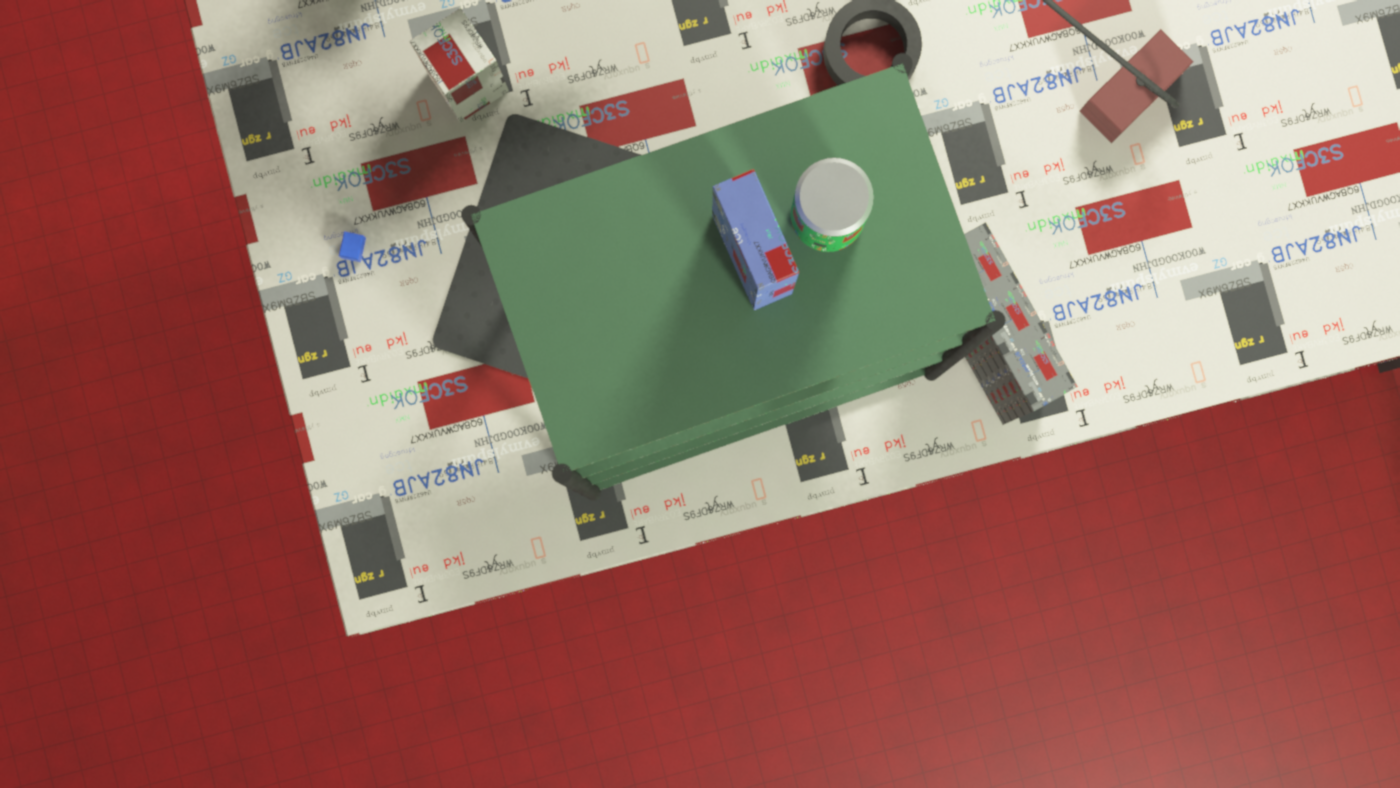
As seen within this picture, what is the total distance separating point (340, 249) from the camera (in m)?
2.98

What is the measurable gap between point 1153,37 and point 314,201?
3.159 ft

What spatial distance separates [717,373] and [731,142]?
206 mm

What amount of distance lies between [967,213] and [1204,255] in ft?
0.90

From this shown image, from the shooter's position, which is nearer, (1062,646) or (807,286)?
(807,286)

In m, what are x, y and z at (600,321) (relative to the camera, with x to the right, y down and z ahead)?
(-0.088, -0.064, 2.339)

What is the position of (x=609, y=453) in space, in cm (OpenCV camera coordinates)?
(-8.0, 5.2, 233.1)

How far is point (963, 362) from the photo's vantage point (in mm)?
3003

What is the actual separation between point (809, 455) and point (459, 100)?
558mm

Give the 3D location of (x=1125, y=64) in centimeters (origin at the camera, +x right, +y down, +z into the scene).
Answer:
(45.6, -35.3, 283.7)

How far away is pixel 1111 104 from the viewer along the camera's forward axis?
294.3 centimetres

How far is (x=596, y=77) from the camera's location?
302.4cm

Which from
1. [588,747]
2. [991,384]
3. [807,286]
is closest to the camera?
[807,286]

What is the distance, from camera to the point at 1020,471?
12.399ft

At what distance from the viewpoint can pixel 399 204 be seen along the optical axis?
9.891 ft

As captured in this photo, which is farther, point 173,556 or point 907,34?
point 173,556

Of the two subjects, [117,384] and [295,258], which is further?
[117,384]

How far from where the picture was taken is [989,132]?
118.86 inches

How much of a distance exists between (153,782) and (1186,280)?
65.64 inches

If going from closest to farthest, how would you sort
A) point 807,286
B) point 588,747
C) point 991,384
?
point 807,286 < point 991,384 < point 588,747

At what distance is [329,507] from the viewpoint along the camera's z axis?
2.99 m

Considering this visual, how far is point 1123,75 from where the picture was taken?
115.96 inches

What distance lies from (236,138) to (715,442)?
64.7 centimetres
